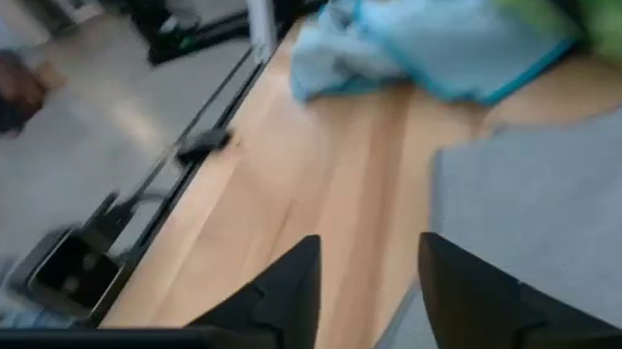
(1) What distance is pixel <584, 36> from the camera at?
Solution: Maybe 22.8 cm.
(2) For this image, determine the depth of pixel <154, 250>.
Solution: 28.4 cm or so.
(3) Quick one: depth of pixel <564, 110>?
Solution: Somewhere near 21.4 cm.
